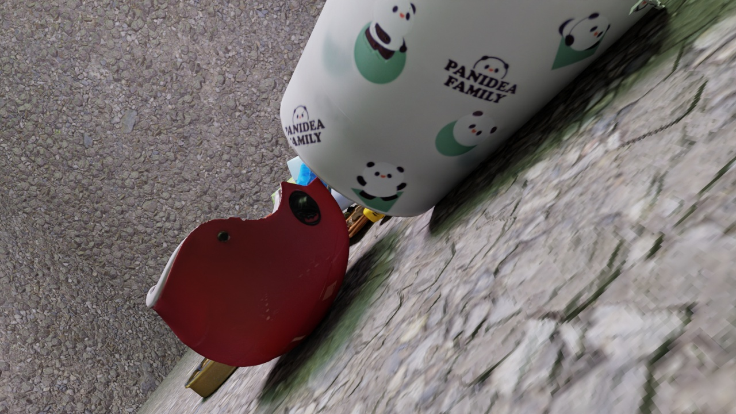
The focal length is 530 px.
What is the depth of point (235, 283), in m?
0.495
